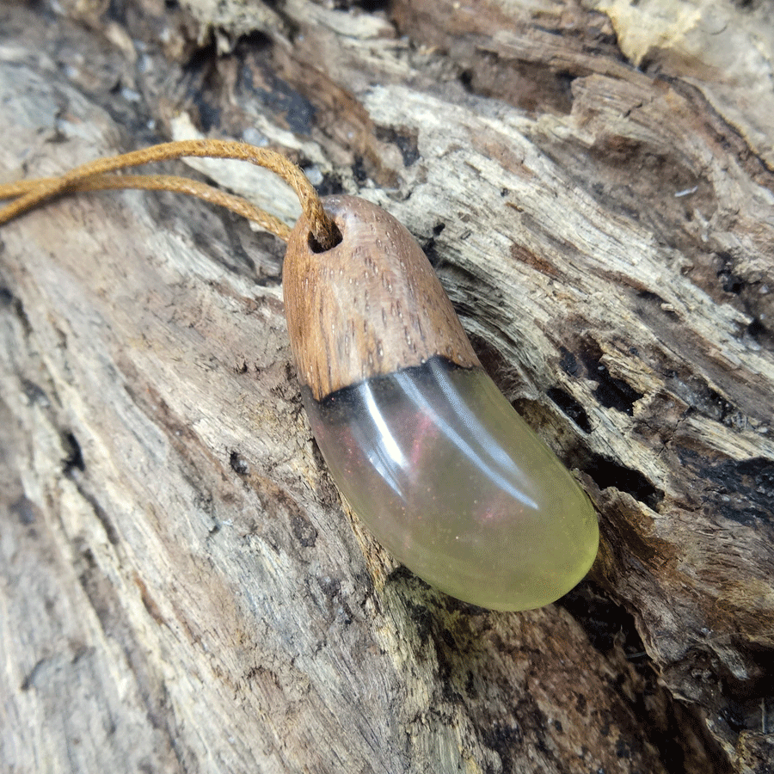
the wood and resin pendant distance from viewpoint: 0.082 metres
point (x=558, y=7) z distance from camera: 0.099 metres
viewer distance to point (x=734, y=445): 0.082 metres
